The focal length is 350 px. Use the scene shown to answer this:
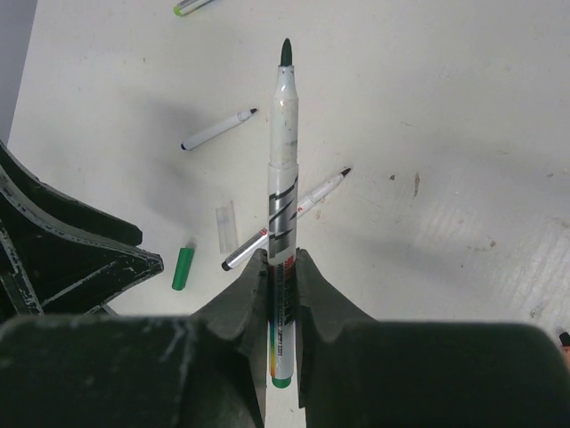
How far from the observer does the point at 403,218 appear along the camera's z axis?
8.97 inches

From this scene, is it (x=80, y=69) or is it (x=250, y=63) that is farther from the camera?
(x=80, y=69)

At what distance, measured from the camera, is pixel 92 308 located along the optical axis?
22.1 cm

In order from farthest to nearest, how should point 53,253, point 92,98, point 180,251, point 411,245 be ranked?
point 92,98 → point 180,251 → point 411,245 → point 53,253

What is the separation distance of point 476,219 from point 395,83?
0.10m

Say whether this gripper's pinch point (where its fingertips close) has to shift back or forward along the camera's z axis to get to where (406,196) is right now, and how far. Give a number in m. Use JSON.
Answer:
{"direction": "forward", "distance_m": 0.078}

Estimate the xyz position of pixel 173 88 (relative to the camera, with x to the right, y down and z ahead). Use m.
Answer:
(-0.114, -0.129, 0.349)

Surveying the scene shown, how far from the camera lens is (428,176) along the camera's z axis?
221mm

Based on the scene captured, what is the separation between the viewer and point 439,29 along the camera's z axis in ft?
0.73

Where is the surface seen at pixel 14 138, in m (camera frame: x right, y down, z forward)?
(-0.421, -0.120, 0.531)

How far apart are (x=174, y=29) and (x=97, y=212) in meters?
0.21

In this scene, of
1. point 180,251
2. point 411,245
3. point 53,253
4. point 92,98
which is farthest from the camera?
point 92,98

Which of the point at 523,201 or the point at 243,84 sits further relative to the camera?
the point at 243,84

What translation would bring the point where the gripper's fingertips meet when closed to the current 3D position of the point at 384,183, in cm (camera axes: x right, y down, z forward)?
(6.8, -4.0, 8.6)

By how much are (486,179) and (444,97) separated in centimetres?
5.8

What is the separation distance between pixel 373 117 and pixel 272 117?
0.517 ft

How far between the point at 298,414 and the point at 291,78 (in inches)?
9.80

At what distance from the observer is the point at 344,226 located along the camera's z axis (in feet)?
0.82

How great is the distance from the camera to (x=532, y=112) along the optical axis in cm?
19.4

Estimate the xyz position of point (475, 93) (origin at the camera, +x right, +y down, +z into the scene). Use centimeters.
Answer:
(11.5, -7.5, 20.9)

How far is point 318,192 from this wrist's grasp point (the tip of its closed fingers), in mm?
114

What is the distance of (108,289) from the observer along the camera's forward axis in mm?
226

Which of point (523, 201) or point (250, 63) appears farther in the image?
point (250, 63)

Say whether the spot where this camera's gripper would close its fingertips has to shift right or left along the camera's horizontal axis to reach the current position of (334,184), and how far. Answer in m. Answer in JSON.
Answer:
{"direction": "right", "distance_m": 0.036}

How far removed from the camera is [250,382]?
66 mm

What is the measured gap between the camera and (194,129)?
1.085 ft

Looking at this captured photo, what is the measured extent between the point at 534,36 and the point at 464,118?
0.06 meters
